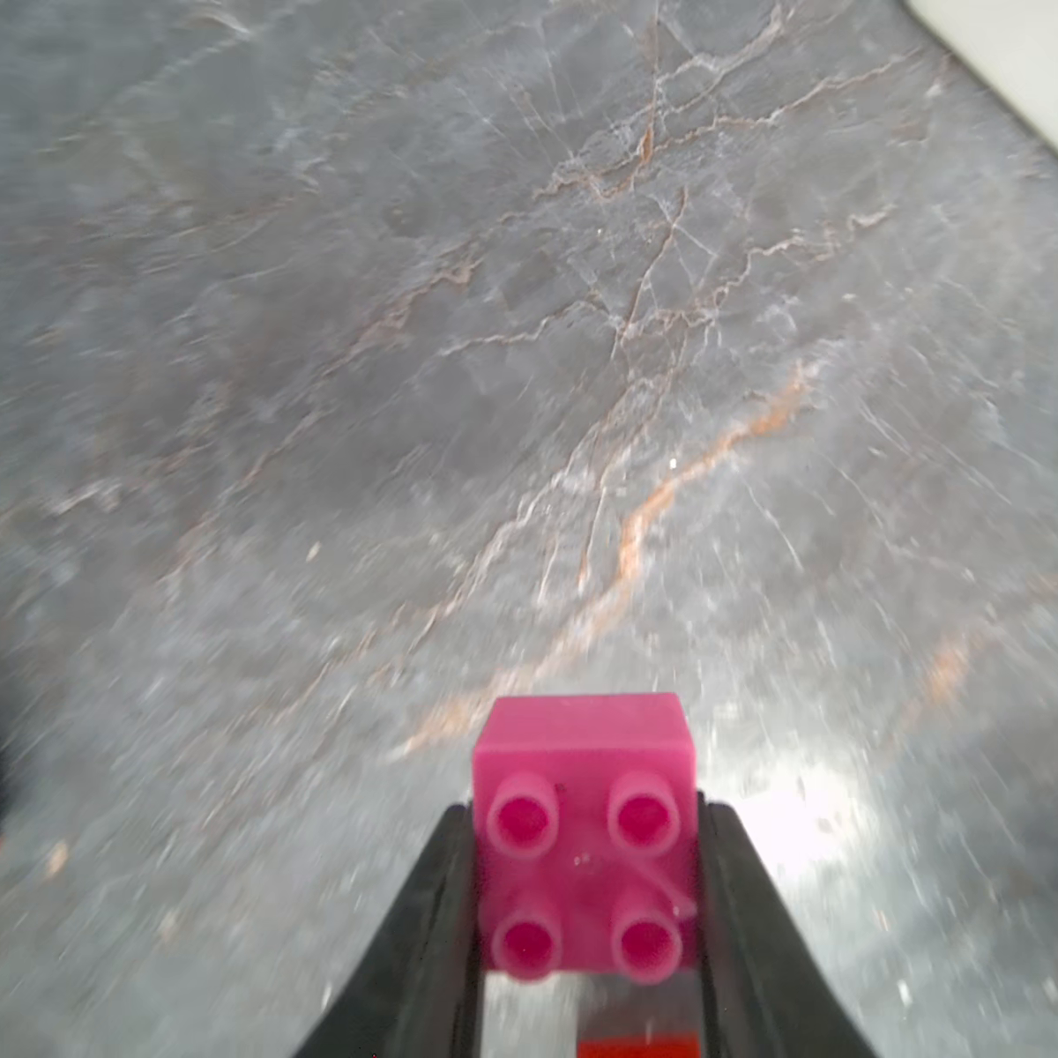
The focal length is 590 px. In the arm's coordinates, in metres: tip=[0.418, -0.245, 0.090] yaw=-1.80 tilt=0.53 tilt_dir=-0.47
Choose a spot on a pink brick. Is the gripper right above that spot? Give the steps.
Pink brick: at (583, 762)
Spot straight below the gripper: (582, 849)
Error right in the picture ~ -0.001 m
Error up in the picture ~ 0.018 m
Picture right, in the arm's axes = (cos(yaw), sin(yaw)) = (cos(-1.80), sin(-1.80)) = (-0.227, -0.974)
Picture up, in the arm's axes = (-sin(yaw), cos(yaw)) = (0.974, -0.227)
Move = error right * picture right + error up * picture up = -0.001 * (-0.227, -0.974) + 0.018 * (0.974, -0.227) = (0.018, -0.003) m
Target = tip + move = (0.418, -0.245) + (0.018, -0.003) = (0.436, -0.248) m
Length of the move = sqrt(0.018**2 + (-0.003)**2) = 0.018 m
Lined up (within 0.02 m)? 0.018 < 0.02, so yes
